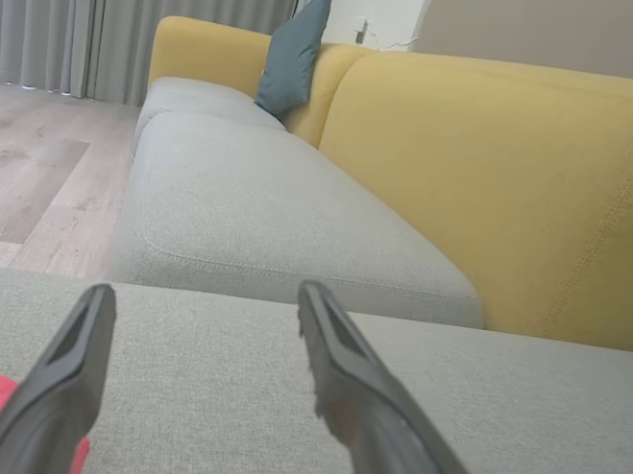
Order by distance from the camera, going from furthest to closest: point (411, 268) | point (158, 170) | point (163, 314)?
point (158, 170) → point (411, 268) → point (163, 314)

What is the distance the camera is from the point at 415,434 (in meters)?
0.071

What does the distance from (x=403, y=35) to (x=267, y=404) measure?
6.182ft

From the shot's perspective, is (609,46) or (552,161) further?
(609,46)

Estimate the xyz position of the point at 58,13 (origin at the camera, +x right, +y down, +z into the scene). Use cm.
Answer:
(-178.6, -159.0, 302.4)

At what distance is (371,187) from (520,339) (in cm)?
73.9

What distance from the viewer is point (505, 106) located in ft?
2.982

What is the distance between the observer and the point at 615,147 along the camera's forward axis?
0.710 meters

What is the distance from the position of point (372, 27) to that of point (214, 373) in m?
2.200

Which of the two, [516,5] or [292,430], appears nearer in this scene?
[292,430]

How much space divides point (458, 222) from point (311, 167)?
1.198ft

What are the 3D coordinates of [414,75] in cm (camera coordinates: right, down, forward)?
(22.6, -38.9, 122.6)

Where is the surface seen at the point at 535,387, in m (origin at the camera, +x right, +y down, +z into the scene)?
(0.188, 0.133, 0.457)

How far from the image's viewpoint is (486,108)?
0.947m

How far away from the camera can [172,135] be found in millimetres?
1137

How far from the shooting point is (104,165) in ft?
6.221

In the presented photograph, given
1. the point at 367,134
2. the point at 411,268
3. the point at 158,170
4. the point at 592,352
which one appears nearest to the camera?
the point at 592,352

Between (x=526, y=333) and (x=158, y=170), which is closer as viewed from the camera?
(x=526, y=333)

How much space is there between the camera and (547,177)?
785 mm

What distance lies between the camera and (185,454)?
256 millimetres

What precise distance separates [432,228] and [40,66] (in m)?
3.286

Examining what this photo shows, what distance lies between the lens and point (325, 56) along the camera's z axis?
1.850 meters

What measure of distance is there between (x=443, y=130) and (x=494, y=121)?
0.468 feet
